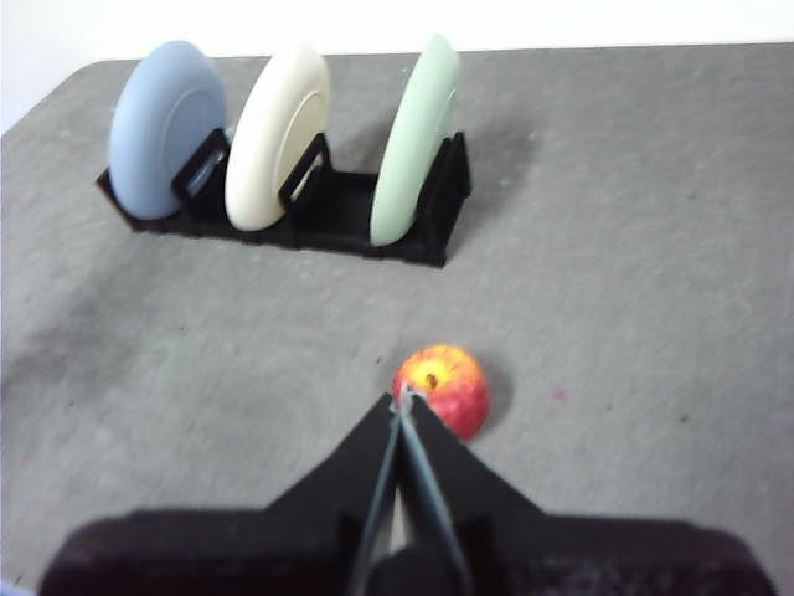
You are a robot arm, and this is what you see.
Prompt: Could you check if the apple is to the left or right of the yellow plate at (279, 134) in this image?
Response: Right.

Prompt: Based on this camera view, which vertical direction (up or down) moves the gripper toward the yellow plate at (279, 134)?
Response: Up.

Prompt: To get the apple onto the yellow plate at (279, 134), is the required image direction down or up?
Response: Up.

